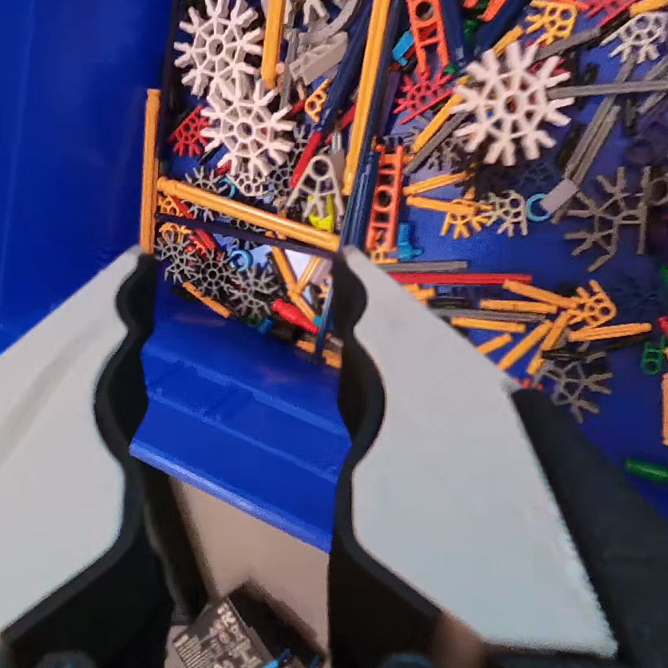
sensor-to-surface at (231,92) distance ... 9 inches.
the surface at (195,380) distance to camera ... 9 inches.
the surface at (592,74) camera distance ... 9 inches.
the surface at (208,155) camera depth ... 10 inches.
the surface at (631,219) depth value ... 9 inches.
the surface at (454,575) camera depth ... 3 inches.
